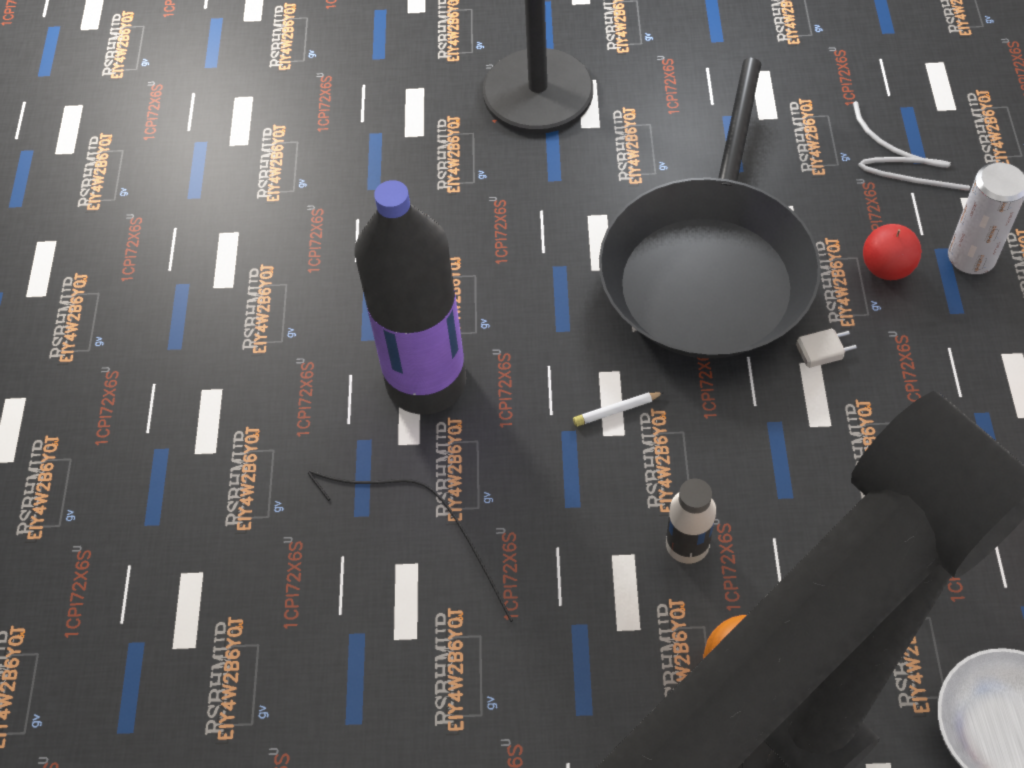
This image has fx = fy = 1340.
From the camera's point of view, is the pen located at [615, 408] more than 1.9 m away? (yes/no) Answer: No.
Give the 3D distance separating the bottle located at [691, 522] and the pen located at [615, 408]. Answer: 0.20 m.
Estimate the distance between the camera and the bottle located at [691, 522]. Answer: 1.25 m.
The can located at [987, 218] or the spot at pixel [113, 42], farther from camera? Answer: The spot at pixel [113, 42].
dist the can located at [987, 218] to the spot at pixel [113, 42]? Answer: 1.11 m.
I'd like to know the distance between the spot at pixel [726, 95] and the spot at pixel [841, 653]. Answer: 1.06 m.
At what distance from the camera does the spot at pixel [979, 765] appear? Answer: 1.19 m.
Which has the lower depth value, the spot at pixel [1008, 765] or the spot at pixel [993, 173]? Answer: The spot at pixel [1008, 765].
